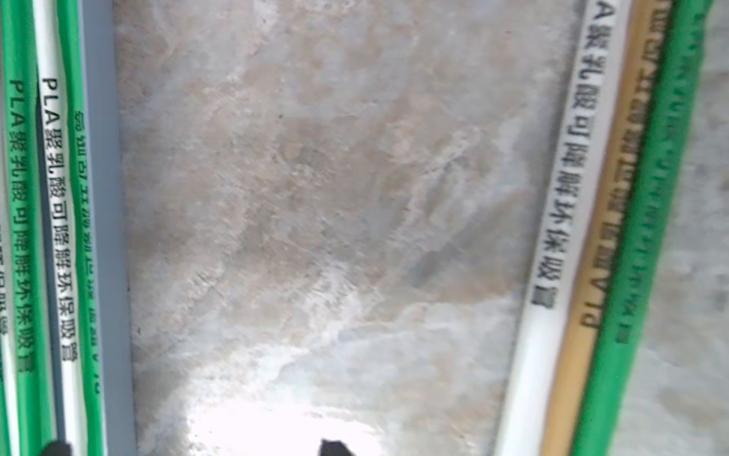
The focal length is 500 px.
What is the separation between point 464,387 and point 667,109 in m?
0.091

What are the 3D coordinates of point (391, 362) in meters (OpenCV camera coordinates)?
(0.006, 0.039, 0.171)

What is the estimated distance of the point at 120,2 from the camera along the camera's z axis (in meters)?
0.150

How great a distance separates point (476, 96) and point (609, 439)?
10.0 cm

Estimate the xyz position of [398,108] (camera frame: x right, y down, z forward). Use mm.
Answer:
(9, -34, 162)

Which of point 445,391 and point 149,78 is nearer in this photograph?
point 149,78

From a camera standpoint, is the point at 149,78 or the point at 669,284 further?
the point at 669,284

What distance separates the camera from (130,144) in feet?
0.511

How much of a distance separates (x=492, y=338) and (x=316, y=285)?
0.054m

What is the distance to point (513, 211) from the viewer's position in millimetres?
169

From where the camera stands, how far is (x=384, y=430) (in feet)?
0.570

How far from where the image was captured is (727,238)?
0.572ft

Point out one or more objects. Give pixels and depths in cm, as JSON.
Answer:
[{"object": "green straw", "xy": [652, 183], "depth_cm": 16.4}]

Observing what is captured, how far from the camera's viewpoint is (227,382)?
6.62 inches

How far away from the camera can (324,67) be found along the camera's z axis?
0.158 meters

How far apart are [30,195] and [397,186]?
0.389 feet

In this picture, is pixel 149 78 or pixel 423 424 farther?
pixel 423 424

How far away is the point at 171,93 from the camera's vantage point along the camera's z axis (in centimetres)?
15.5
